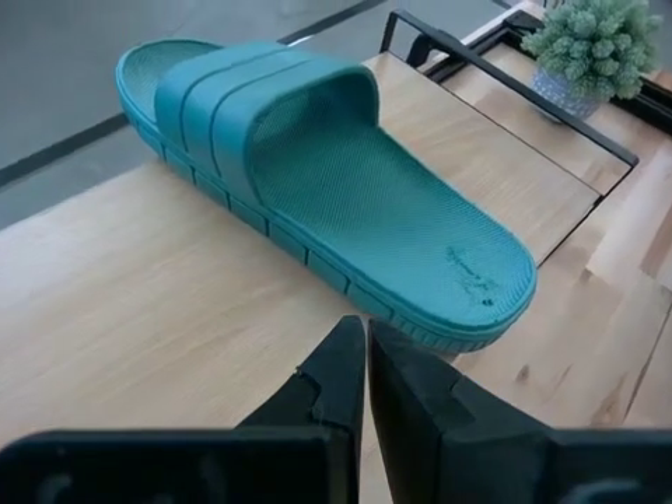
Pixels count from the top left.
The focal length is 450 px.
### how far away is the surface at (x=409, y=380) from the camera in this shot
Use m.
about 0.072 m

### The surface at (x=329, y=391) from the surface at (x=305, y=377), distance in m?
about 0.007 m

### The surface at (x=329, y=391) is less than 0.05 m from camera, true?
no

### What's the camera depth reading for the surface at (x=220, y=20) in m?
about 2.145 m

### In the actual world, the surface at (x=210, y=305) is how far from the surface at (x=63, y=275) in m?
about 0.071 m

